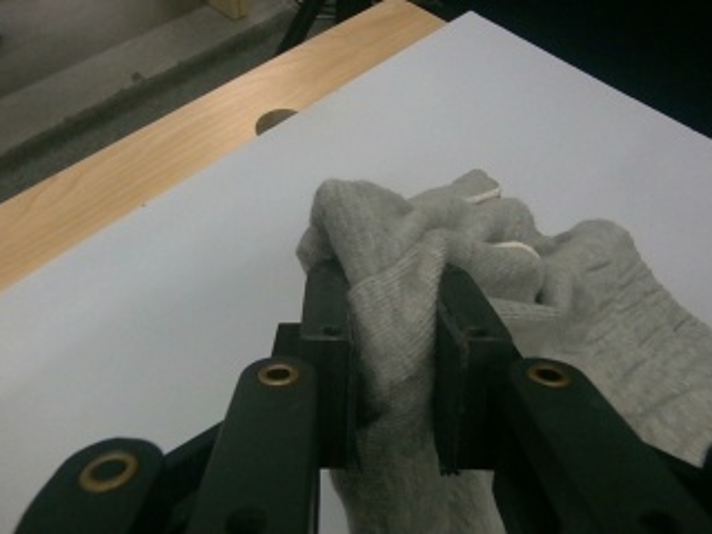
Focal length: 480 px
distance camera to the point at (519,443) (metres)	0.068
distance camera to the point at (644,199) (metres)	0.387
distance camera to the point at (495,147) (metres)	0.410
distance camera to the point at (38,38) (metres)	1.461
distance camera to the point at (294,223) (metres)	0.354
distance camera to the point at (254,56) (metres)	1.467
